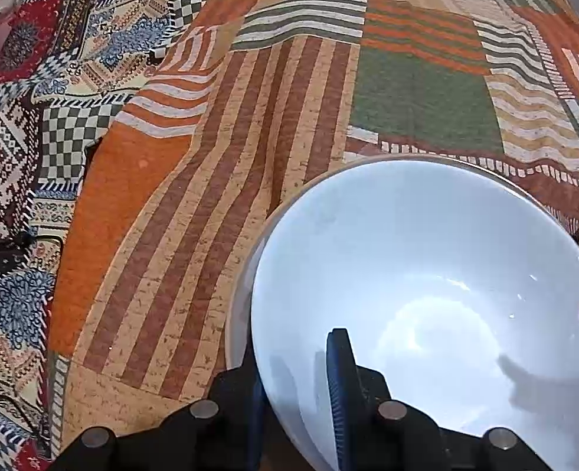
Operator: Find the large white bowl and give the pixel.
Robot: <431, 292>
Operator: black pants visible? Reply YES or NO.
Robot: NO.
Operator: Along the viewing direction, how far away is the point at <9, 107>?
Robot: Approx. 362 mm.
